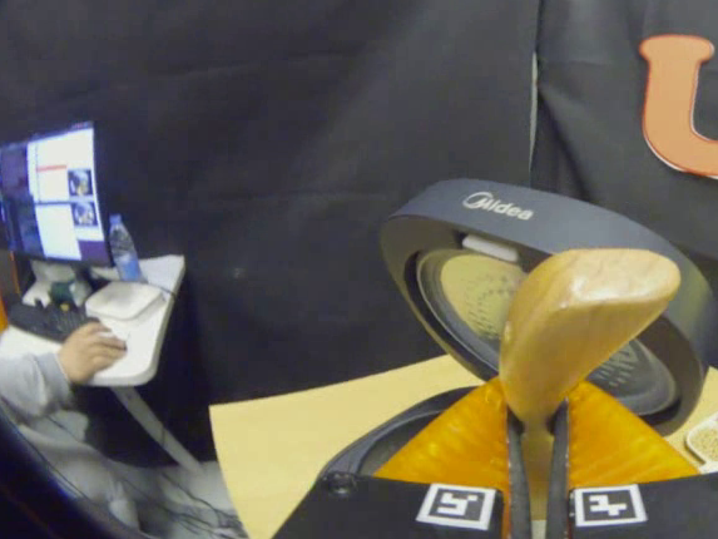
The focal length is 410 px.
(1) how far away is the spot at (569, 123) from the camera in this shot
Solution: 28.0in
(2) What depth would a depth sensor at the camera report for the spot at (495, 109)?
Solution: 29.2in
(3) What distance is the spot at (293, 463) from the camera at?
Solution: 19.3in
